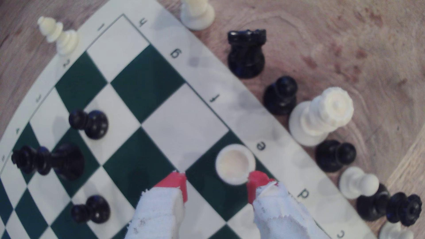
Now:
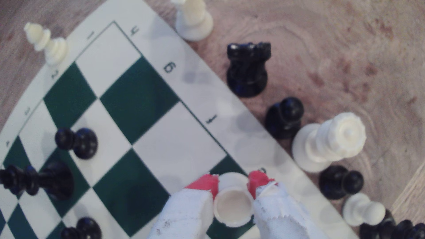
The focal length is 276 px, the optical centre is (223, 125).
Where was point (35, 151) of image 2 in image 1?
[45, 135]
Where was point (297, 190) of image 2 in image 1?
[294, 163]
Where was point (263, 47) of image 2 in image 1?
[259, 33]
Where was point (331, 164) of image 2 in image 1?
[326, 138]
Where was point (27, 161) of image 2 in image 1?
[37, 145]
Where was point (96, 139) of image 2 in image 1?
[107, 120]
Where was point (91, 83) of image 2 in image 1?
[102, 69]
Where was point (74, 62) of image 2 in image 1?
[85, 52]
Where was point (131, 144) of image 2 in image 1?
[140, 123]
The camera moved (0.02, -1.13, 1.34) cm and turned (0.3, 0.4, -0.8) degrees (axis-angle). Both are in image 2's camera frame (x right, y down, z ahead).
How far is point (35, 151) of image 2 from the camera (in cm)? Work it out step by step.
In image 1: (45, 135)
Lens distortion: too large to triangulate
Depth by eye ≈ 14.6 cm
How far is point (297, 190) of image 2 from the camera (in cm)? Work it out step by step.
In image 1: (294, 163)
Lens distortion: too large to triangulate
Depth by eye ≈ 13.5 cm
